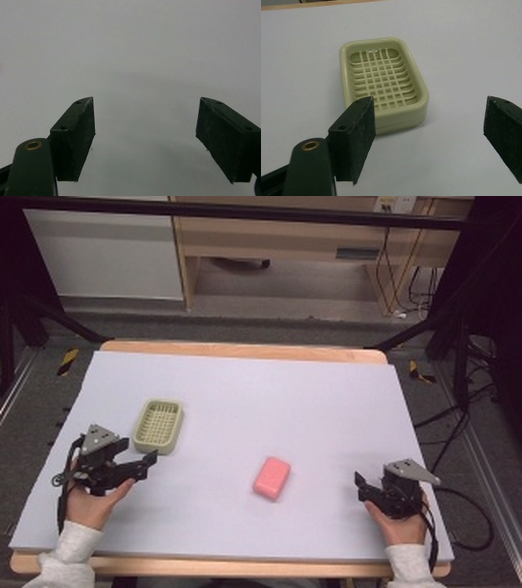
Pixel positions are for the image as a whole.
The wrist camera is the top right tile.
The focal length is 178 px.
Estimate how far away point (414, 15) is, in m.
0.347
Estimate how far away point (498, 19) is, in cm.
36.8
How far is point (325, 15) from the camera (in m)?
0.318
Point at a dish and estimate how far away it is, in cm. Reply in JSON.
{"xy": [383, 83], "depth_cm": 20.6}
